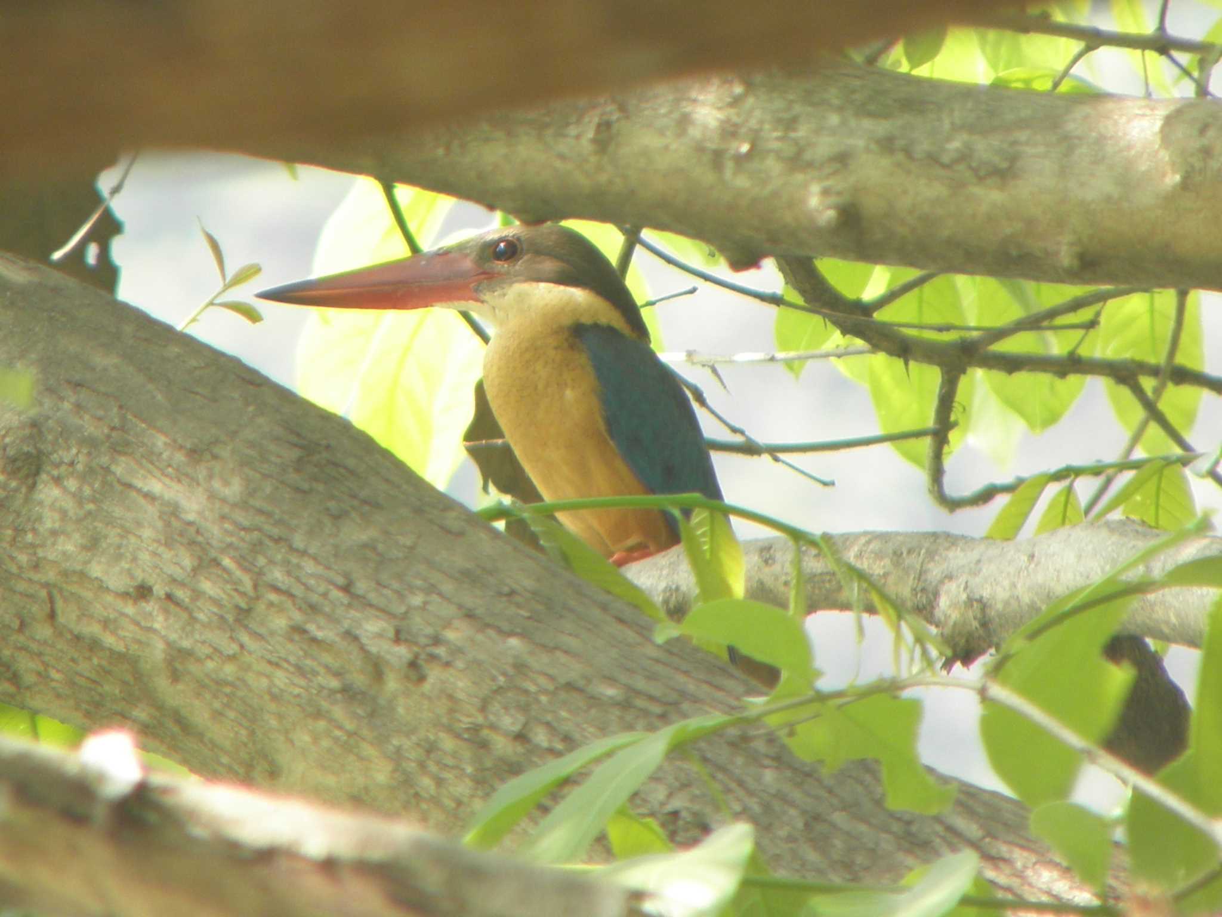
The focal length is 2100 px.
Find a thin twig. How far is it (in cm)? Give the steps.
Position in the image: (814, 446)
Edges: (711, 449), (936, 431)
Apparent size = √((936 − 711)² + (449 − 431)²) = 226 px
Actual size ≈ 8.7 cm
Distance = focal length × actual size / apparent size = 2100 × 8.7 / 226 = 80.8 cm
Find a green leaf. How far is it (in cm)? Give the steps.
Position in the image: (390, 347)
Edges: (355, 184), (434, 485)
Apparent size = √((434 − 355)² + (485 − 184)²) = 311 px
Actual size ≈ 12.0 cm
Distance = focal length × actual size / apparent size = 2100 × 12.0 / 311 = 81.0 cm
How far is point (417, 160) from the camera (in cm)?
60.6
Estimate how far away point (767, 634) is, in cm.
48.2
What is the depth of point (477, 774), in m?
0.566
